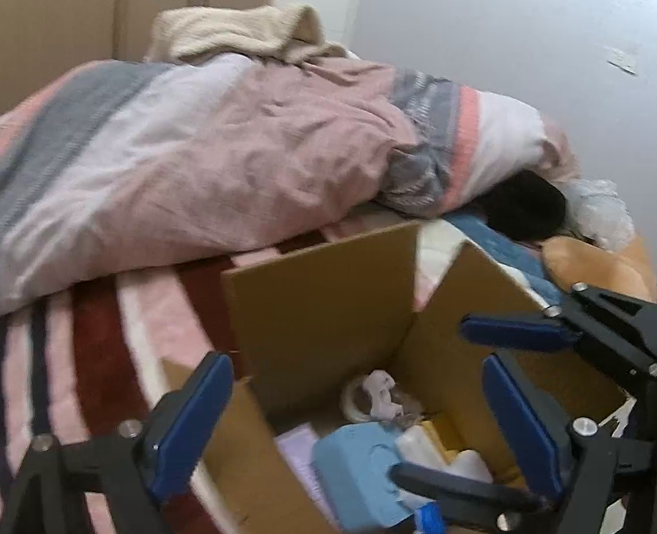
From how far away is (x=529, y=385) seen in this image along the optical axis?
0.286 ft

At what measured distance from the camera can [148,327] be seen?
331 mm

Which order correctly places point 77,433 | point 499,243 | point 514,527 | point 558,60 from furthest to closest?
point 558,60 → point 499,243 → point 77,433 → point 514,527

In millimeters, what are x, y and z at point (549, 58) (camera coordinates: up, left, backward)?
(1131, -1168, -1381)

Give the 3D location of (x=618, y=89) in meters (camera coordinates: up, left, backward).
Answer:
(0.881, -1.413, -1.130)

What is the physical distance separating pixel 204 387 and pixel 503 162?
0.590 meters

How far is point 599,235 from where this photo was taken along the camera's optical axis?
0.388 m

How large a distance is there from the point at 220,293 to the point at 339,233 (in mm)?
190

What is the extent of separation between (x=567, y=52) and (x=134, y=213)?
202.6 cm

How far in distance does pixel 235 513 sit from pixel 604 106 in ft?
6.642

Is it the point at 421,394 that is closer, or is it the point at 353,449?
the point at 353,449

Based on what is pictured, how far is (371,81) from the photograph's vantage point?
72.3 centimetres

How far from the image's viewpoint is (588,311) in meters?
0.143

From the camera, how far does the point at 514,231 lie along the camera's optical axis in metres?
0.538

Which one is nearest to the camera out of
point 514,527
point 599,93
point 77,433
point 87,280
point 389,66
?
point 514,527

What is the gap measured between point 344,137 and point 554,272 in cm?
36.1

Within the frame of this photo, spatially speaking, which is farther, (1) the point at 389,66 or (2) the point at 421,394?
(1) the point at 389,66

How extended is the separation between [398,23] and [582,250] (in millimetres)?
2425

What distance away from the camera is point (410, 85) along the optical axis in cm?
68.2

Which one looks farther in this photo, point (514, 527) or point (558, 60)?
point (558, 60)

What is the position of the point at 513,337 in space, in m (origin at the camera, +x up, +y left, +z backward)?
(-0.034, -0.088, -0.151)

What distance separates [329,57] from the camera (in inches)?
31.83

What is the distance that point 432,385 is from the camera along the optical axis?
0.848ft
